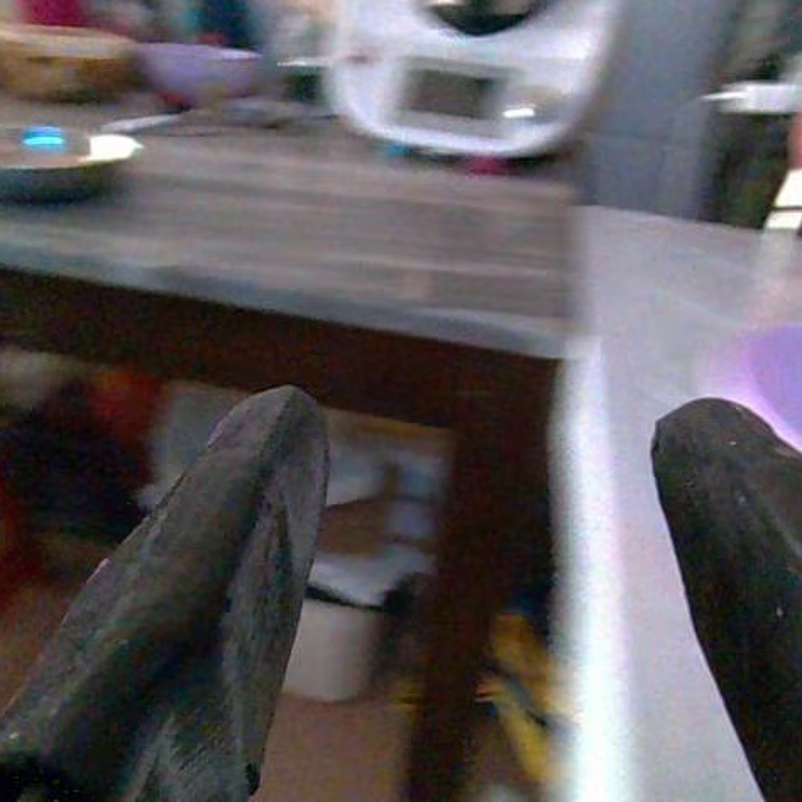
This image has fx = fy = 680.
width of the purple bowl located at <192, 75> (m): 0.076
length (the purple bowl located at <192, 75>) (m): 0.144
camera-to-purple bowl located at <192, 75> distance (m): 0.851
